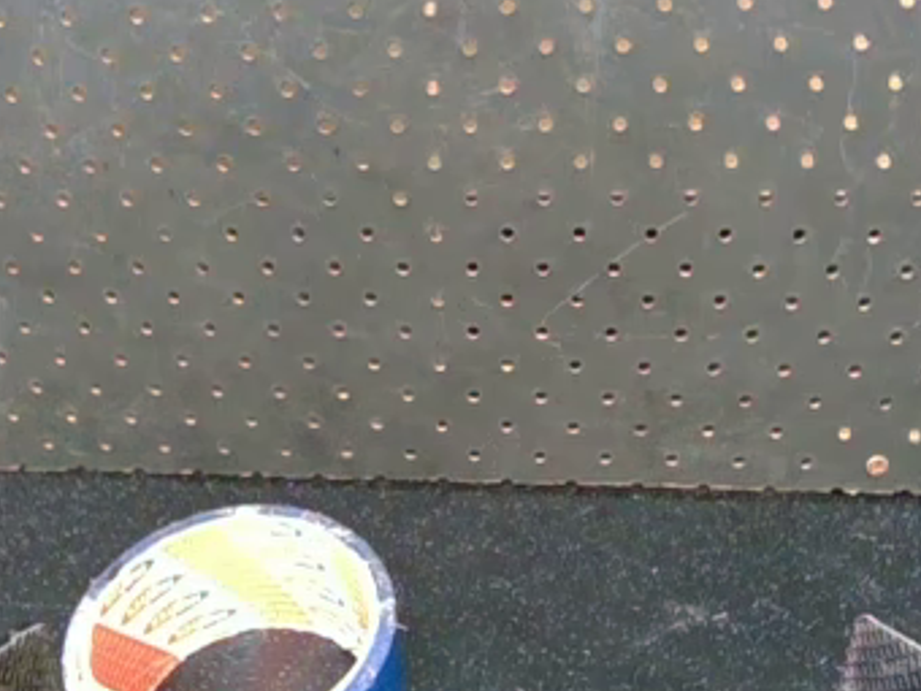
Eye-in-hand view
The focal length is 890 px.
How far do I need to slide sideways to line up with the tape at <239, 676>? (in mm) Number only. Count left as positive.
+70

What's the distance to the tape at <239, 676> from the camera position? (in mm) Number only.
282

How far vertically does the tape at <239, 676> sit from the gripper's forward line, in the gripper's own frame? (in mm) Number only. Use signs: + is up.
-148

